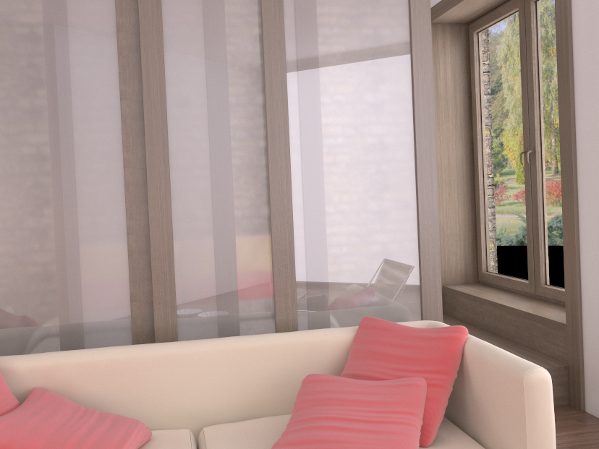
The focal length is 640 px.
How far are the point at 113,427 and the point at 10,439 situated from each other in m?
0.34

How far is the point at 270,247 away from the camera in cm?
294

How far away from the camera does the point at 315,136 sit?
2913 mm

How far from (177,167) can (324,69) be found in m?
0.80

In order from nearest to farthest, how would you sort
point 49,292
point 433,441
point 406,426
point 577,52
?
point 406,426, point 433,441, point 49,292, point 577,52

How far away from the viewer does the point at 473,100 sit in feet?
18.2

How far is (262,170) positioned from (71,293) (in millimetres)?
1002

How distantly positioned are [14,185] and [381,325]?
168 cm

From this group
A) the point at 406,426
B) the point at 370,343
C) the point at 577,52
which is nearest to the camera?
the point at 406,426

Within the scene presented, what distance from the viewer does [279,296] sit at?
2.89 meters

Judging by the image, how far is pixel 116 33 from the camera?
9.22 ft

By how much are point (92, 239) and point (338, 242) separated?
110 centimetres

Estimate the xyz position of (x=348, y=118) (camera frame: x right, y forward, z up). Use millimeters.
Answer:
(224, 2942, 486)

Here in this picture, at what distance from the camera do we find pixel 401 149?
300 cm

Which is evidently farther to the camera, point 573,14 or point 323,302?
point 573,14

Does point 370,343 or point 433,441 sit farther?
point 370,343

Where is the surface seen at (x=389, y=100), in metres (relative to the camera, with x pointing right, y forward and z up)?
(0.42, 2.98, 0.58)

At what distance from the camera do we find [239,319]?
2923mm

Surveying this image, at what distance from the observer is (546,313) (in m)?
4.25

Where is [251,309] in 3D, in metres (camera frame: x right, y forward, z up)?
(-0.22, 2.93, -0.39)

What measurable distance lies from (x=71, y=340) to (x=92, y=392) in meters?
0.40

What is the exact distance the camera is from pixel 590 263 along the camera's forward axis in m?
3.65

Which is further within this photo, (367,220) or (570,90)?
(570,90)
